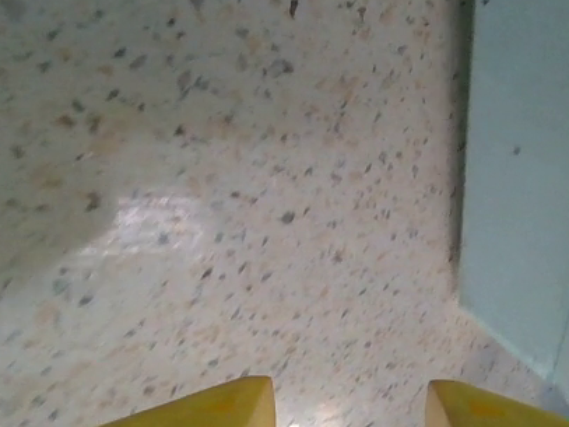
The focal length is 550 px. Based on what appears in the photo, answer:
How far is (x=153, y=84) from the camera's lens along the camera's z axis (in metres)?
0.10

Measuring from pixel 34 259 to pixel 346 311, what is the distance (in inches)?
3.53

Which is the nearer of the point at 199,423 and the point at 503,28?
the point at 199,423

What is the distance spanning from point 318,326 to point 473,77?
0.268ft

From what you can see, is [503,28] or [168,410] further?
[503,28]

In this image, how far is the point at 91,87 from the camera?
0.09 metres

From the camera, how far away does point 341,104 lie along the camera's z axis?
125 mm

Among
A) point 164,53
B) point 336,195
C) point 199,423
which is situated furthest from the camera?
point 336,195

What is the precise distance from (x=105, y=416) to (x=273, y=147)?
72mm

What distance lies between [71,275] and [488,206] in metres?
0.11

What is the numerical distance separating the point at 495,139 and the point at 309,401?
0.322ft

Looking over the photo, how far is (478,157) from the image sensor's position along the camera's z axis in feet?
0.49

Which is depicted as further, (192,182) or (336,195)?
(336,195)

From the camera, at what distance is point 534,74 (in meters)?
0.12

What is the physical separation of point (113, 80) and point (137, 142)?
12 mm

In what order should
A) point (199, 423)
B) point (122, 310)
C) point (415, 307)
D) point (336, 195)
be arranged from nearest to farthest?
point (199, 423), point (122, 310), point (336, 195), point (415, 307)

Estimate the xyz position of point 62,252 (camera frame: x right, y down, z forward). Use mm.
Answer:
(-40, 7, 104)

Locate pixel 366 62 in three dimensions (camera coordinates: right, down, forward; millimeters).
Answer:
(19, -35, 123)

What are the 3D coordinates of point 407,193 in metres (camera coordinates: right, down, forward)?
(0.035, -0.006, 0.153)

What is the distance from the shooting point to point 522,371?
0.903ft

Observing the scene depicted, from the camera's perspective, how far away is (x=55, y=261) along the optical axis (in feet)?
0.34

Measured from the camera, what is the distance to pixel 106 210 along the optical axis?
0.10 meters

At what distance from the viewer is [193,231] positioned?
0.12 metres
